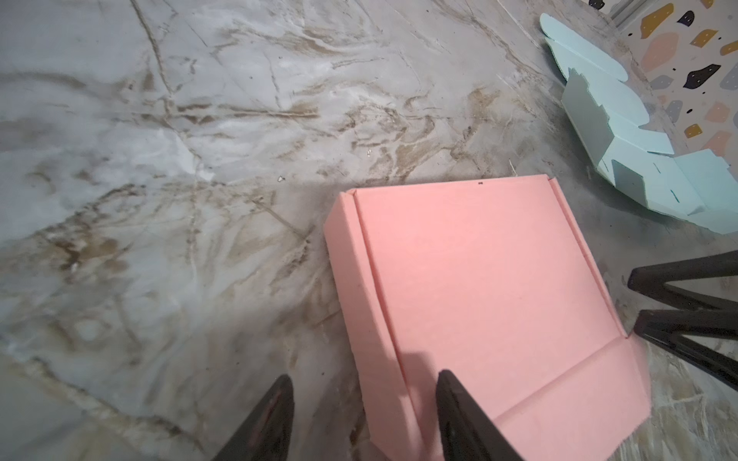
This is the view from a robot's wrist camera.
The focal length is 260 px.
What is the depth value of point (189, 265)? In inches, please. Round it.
5 inches.

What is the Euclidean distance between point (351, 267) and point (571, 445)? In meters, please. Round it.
0.12 meters.

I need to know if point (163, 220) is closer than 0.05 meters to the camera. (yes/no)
No.

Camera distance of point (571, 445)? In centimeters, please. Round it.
11 centimeters.

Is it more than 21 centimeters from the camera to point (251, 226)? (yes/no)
No.

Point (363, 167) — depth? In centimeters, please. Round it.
17 centimeters.

